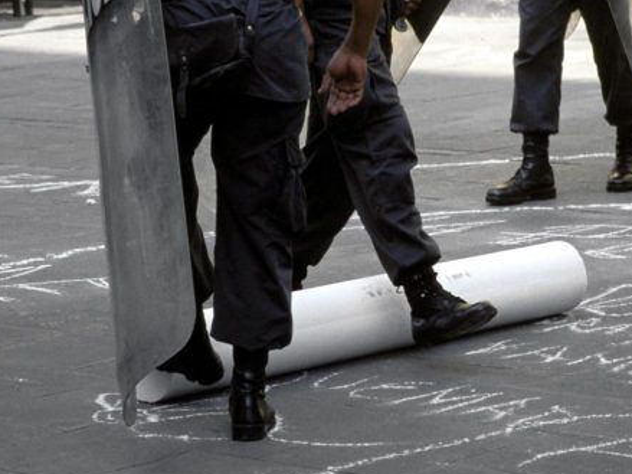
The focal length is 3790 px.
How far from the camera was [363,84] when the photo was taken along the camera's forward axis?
991cm

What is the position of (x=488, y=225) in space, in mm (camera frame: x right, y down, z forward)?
(656, -44, 14402)

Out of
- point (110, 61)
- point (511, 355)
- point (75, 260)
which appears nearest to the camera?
point (110, 61)

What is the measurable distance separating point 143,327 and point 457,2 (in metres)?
20.7

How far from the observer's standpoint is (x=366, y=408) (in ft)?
31.7

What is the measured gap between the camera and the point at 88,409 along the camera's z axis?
383 inches

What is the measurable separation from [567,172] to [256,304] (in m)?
7.65

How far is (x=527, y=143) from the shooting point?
1531 cm

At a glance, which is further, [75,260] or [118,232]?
[75,260]

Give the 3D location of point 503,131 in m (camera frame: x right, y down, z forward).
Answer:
(0.93, -0.52, 18.94)

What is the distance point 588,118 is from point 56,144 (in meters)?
2.77

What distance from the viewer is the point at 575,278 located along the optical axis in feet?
37.3

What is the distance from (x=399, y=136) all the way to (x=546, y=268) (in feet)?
2.15

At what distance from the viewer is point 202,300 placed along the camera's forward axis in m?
10.1

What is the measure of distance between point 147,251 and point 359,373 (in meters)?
1.65

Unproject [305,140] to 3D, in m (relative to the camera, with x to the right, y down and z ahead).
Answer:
(-0.03, -0.31, 12.20)

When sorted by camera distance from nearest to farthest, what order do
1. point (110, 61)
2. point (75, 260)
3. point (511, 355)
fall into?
1. point (110, 61)
2. point (511, 355)
3. point (75, 260)

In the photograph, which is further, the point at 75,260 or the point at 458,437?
the point at 75,260

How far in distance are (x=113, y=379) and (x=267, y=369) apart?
532 mm

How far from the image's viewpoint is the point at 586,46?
83.4ft

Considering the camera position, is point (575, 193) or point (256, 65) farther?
point (575, 193)

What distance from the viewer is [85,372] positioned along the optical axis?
10.5m

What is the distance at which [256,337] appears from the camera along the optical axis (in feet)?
30.1
